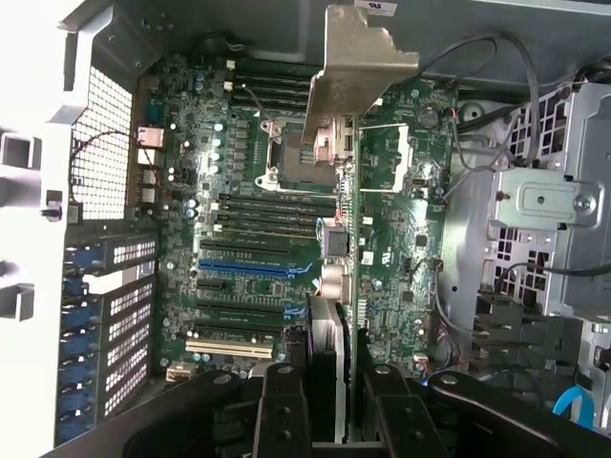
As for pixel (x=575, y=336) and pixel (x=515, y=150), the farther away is pixel (x=515, y=150).
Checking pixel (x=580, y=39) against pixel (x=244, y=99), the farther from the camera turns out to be pixel (x=244, y=99).
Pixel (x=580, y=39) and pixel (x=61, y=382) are 0.45 meters apart.
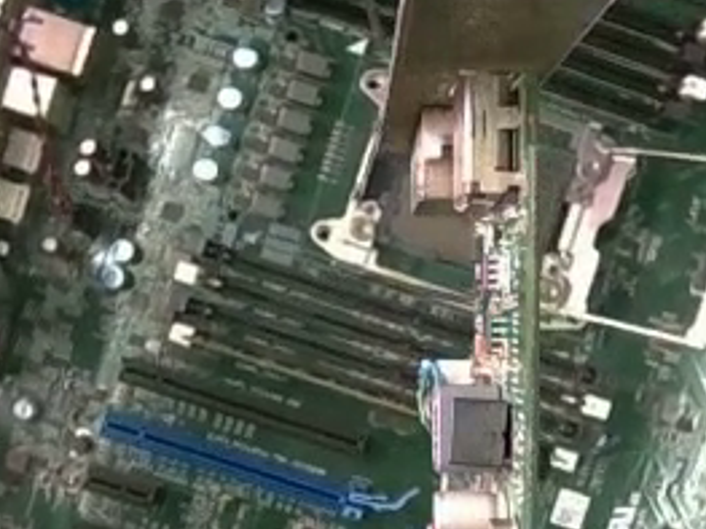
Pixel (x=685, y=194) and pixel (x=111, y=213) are 0.21 meters apart.
